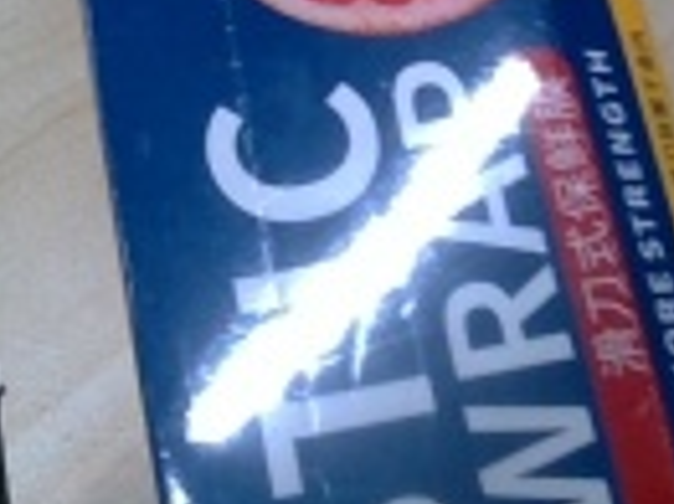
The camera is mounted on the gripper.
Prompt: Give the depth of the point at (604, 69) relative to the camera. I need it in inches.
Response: Close to 3.9 inches.

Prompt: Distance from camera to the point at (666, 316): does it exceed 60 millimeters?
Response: yes

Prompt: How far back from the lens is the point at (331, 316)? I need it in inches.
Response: The depth is 3.5 inches.

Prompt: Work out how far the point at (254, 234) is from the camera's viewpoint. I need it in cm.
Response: About 9.0 centimeters from the camera.

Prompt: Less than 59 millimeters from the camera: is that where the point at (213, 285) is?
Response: no

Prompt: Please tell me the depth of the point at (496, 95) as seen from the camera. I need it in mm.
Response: The point at (496, 95) sits about 96 millimeters away.

